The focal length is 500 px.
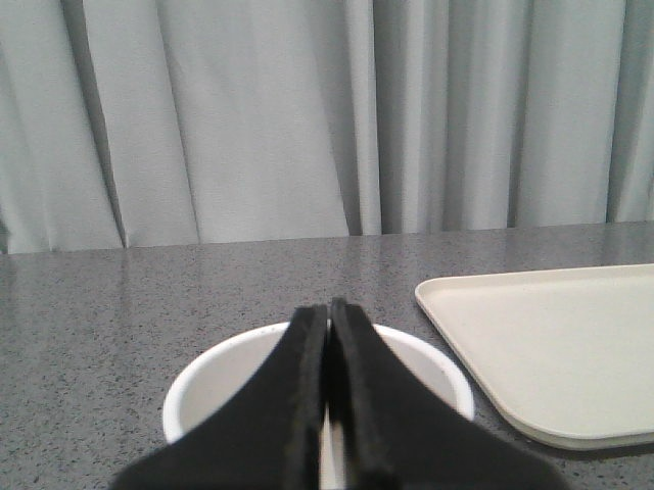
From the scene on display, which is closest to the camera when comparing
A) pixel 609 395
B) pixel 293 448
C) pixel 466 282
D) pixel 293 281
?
pixel 293 448

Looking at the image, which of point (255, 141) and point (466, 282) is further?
point (255, 141)

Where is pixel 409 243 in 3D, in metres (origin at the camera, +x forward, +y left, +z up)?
(0.608, -0.099, -0.026)

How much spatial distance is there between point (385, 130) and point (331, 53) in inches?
4.71

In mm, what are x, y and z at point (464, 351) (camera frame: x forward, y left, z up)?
(323, -88, -83)

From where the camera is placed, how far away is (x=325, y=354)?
0.347ft

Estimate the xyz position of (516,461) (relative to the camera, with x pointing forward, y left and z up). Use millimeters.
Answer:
(61, -23, -29)

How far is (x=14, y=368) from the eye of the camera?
13.76 inches

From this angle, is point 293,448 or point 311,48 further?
point 311,48

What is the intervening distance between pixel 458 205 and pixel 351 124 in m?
0.188

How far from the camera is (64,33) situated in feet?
1.826

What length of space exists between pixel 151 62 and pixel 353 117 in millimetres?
244

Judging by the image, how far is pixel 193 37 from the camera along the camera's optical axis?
1.936ft

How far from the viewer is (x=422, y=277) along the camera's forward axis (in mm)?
496

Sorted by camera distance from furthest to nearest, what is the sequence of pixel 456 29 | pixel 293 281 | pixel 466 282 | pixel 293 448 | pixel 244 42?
pixel 456 29 → pixel 244 42 → pixel 293 281 → pixel 466 282 → pixel 293 448

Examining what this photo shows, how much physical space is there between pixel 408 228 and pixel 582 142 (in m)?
0.252

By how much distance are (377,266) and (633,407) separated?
11.01 inches

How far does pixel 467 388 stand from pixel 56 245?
0.571m

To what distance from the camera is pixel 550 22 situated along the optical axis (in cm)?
64.2

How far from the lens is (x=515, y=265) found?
52.0cm

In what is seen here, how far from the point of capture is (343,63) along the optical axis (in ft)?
2.023

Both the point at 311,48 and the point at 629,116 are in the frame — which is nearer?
the point at 311,48

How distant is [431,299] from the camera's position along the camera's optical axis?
1.421ft
